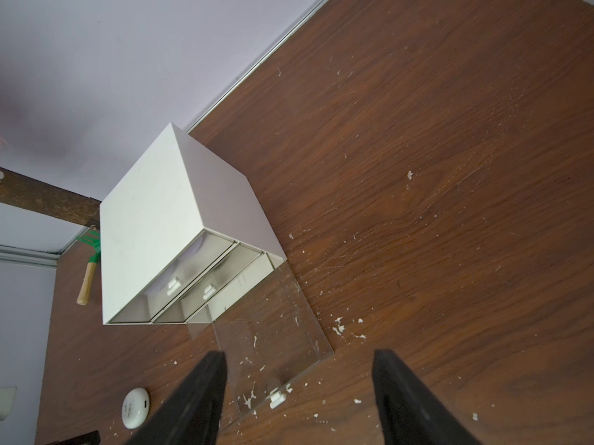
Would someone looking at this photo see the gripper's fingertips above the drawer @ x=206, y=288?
No.

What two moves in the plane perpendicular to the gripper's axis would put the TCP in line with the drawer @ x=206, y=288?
Shift 10.0cm left and 10.9cm down.

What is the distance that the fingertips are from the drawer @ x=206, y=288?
22.6cm, roughly.

